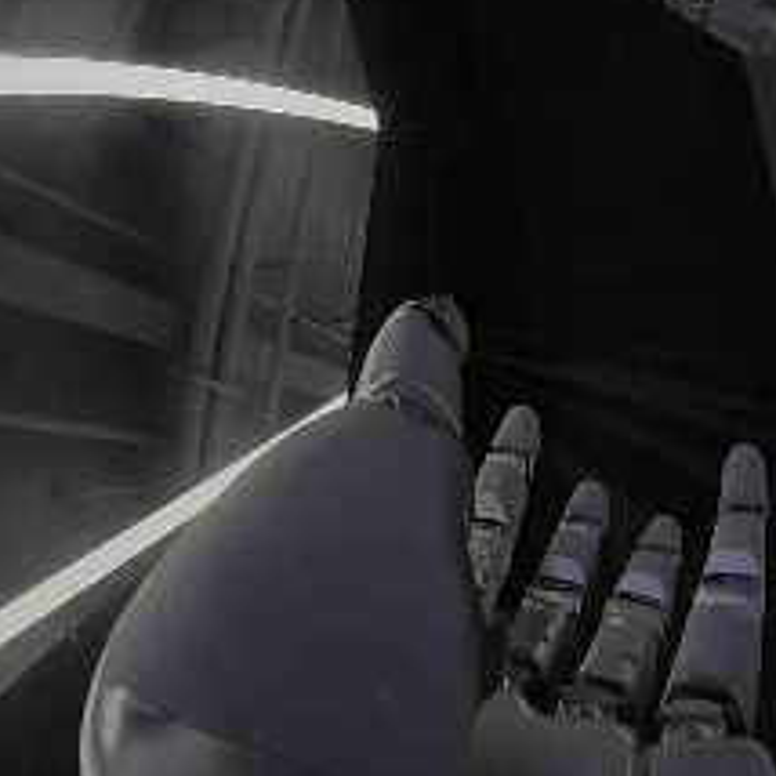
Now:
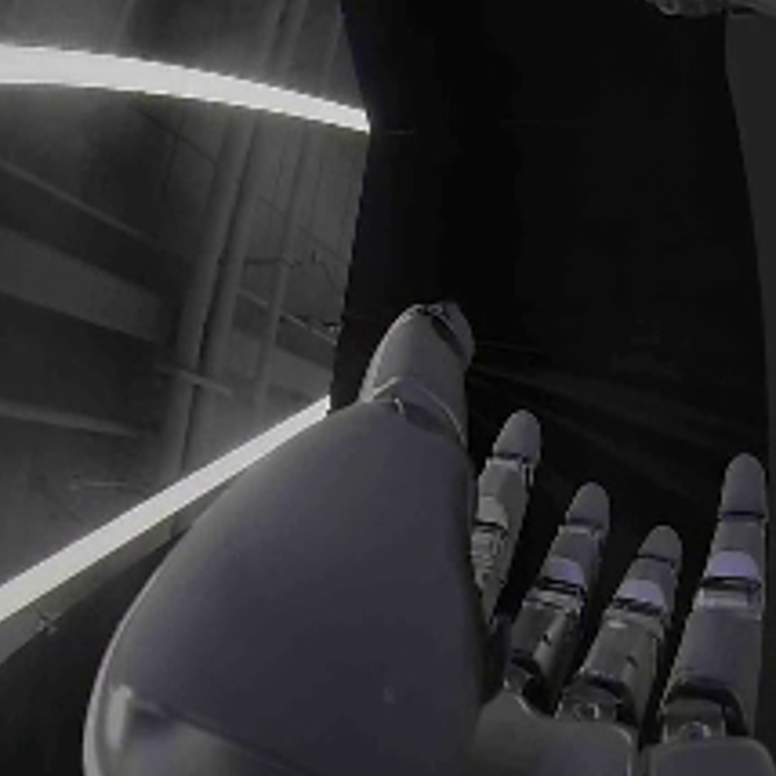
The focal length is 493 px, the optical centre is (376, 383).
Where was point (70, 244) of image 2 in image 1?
[81, 254]
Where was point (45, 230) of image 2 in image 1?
[55, 240]
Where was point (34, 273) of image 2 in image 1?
[45, 284]
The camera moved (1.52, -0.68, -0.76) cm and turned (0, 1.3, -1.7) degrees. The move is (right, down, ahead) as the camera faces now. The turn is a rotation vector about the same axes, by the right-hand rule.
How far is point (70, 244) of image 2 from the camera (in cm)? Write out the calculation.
In image 1: (81, 254)
Lens distortion: too large to triangulate
Estimated depth ≈ 195.1 cm
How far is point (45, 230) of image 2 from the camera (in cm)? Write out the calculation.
In image 1: (55, 240)
Lens distortion: too large to triangulate
Estimated depth ≈ 184.0 cm
